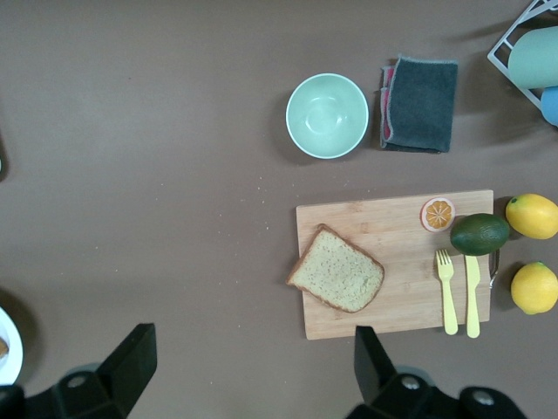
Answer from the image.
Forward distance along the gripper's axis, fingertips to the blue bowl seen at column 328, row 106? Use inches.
roughly 14.9 inches

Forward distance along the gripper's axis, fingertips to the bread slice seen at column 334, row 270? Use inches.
roughly 15.0 inches

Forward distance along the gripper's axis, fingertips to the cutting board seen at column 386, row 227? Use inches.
roughly 15.6 inches

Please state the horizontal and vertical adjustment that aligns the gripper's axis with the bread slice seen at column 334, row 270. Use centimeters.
10.1 centimeters right; 8.1 centimeters down

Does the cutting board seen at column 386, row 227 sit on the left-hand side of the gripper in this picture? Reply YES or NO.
NO

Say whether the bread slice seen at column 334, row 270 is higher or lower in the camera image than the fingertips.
higher

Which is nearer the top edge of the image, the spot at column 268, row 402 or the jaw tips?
the jaw tips

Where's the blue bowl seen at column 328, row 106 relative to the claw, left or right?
right

